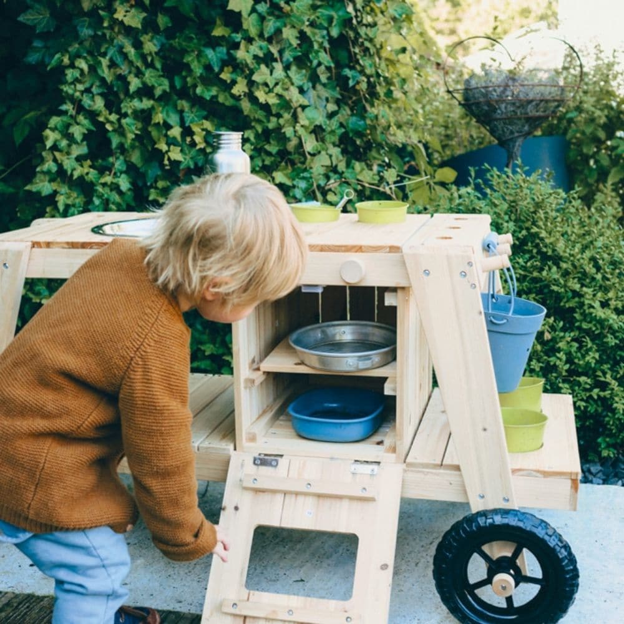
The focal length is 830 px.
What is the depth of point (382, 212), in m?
2.389
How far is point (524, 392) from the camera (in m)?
2.453
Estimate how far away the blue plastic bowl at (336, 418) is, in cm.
250.2
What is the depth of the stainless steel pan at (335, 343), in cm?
253.1
